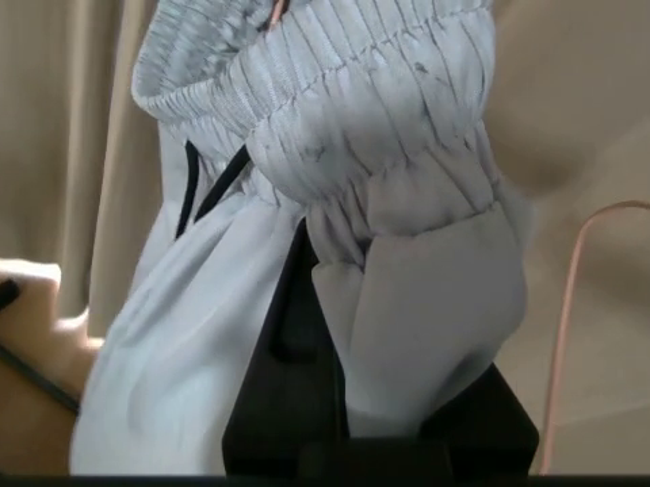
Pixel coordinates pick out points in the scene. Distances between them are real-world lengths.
Distance between the spot at <612, 279> and the spot at <582, 329> please 0.065 metres
Distance between the spot at <593, 213> and the spot at <531, 145> please 0.074 metres
Distance between the spot at <536, 94> and the spot at <572, 338> please 0.238 metres
What's the range from the camera to the spot at <612, 279>? 0.345 metres
How far back from the lens is the spot at <593, 213>? 0.320 metres
What distance is the spot at <572, 338> from the camera at? 0.399 metres
How much farther into the scene does the spot at <554, 355> lie than the spot at <536, 94>? 0.145 metres
Which object lies further away from the lens, the spot at <531, 145> or the spot at <582, 329>? the spot at <582, 329>
